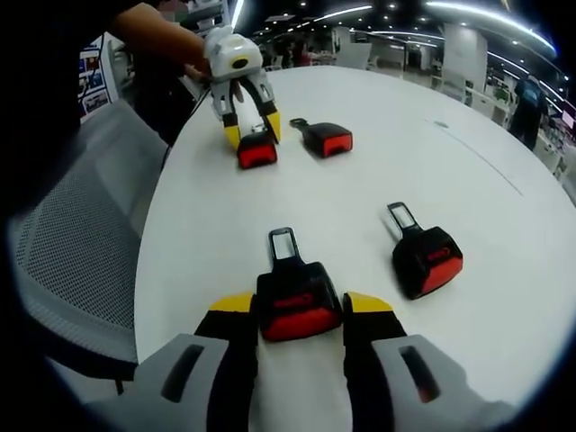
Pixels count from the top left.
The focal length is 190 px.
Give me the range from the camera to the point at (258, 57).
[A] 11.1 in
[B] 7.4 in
[B]
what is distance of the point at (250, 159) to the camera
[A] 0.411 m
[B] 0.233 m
[B]
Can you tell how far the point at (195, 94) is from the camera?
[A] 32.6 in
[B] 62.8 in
[A]
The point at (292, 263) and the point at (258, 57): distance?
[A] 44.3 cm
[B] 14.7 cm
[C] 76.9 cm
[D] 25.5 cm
[D]
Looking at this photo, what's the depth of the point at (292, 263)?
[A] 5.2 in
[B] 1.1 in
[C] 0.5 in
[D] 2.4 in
[A]
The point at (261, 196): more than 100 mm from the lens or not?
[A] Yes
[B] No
[A]
